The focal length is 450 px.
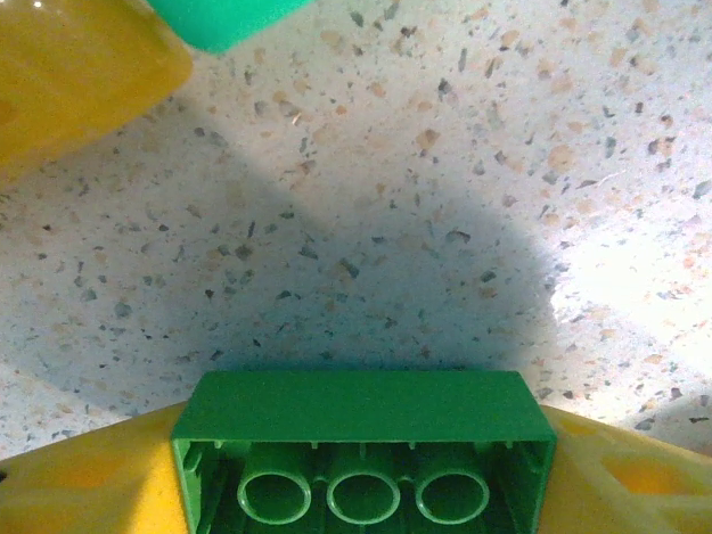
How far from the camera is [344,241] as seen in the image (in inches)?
3.39

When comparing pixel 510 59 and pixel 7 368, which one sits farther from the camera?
pixel 7 368

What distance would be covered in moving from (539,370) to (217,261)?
7.2 centimetres

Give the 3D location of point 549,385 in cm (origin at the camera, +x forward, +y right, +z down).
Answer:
(9.8, 4.3, 2.6)

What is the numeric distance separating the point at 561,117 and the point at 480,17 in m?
0.022

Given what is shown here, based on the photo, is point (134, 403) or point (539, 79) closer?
point (539, 79)

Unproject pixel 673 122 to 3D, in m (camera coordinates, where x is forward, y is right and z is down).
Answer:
(0.078, 0.057, -0.026)

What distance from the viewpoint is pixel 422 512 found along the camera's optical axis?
0.078 m

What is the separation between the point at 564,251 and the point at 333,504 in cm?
6.4

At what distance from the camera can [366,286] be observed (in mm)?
89

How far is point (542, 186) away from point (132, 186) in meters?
0.076

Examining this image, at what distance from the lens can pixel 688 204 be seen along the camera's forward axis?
8.3 centimetres

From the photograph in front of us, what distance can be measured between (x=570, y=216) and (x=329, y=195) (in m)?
0.046

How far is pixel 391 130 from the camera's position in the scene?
0.079m

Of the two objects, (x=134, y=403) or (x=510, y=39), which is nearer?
(x=510, y=39)

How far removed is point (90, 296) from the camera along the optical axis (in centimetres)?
9.0

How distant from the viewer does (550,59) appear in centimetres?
7.5

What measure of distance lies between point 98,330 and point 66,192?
29 millimetres

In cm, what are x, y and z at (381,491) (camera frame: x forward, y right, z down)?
(8.2, 0.5, 4.2)

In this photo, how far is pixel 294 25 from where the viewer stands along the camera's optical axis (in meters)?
0.073

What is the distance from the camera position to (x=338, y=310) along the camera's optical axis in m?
0.091
